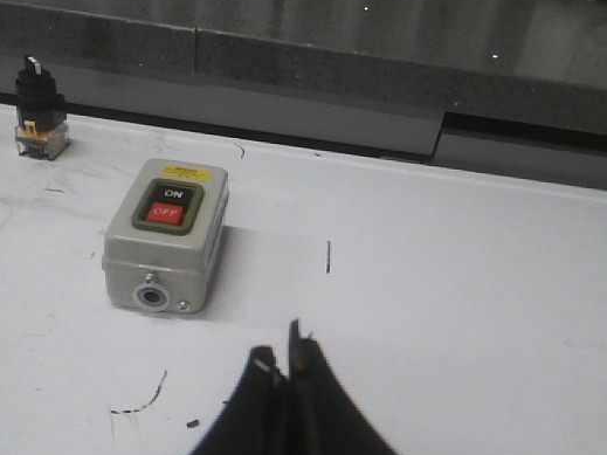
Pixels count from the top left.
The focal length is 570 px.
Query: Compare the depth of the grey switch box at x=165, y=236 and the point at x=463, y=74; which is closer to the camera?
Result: the grey switch box at x=165, y=236
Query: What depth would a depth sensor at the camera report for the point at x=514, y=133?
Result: about 523mm
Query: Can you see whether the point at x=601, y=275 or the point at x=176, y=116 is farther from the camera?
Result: the point at x=176, y=116
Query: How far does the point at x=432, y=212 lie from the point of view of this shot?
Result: about 459mm
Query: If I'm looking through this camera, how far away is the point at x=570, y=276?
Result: about 410mm
